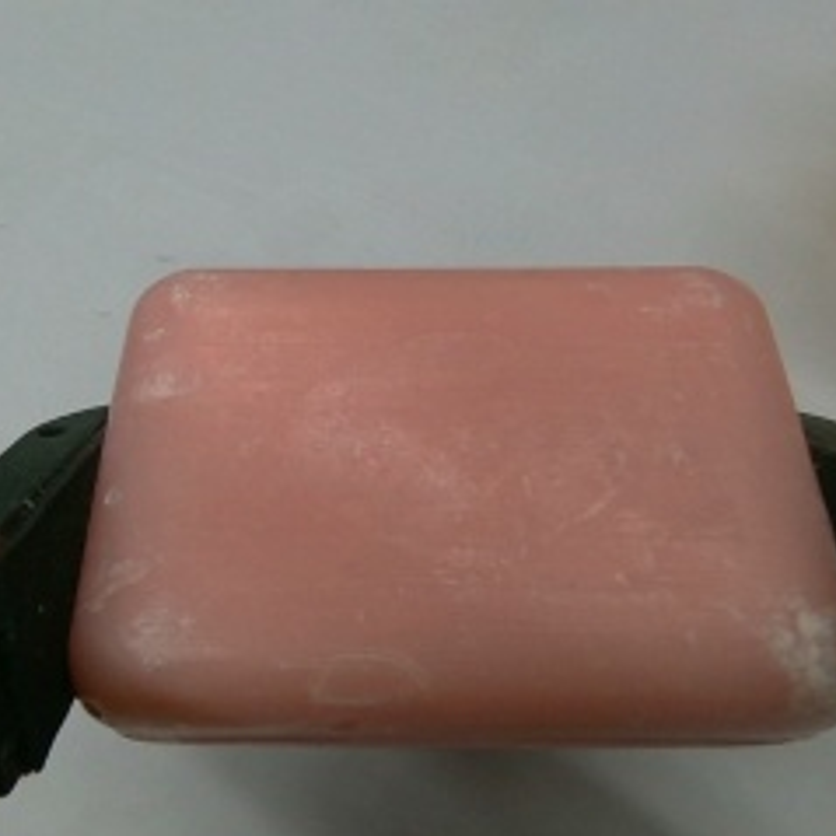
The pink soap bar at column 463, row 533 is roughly 5.0 centimeters across.
